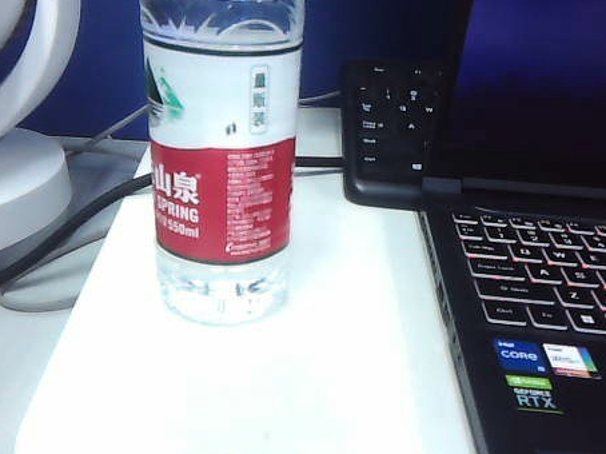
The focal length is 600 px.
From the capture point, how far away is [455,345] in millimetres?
261

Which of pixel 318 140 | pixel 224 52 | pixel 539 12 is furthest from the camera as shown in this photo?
pixel 318 140

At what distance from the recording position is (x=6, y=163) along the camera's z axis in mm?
406

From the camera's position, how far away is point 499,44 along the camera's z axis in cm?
33.6

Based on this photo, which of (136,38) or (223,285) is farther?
(136,38)

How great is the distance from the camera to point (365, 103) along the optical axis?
1.491 feet

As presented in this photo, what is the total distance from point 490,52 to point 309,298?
0.171m

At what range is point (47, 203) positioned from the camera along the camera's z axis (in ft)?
1.296

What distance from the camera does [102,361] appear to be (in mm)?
253

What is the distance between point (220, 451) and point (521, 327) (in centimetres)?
13.7

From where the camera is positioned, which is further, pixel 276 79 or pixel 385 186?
pixel 385 186

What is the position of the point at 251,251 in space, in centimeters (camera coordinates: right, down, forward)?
(-2.2, 1.1, 26.2)

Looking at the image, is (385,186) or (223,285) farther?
(385,186)

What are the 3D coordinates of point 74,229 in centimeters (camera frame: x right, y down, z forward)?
(-15.4, 0.1, 41.0)

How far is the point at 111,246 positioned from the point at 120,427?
0.129m

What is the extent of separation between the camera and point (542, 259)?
12.31 inches

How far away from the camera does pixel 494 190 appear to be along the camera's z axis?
380 millimetres

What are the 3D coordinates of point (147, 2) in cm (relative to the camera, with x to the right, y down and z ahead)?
(-5.7, -8.2, 22.3)

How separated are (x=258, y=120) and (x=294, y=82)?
0.93 inches

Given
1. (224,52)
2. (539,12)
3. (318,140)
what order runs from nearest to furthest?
(224,52) < (539,12) < (318,140)

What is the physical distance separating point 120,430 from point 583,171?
30.2 centimetres

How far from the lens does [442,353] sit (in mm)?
272

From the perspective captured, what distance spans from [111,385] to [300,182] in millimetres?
213
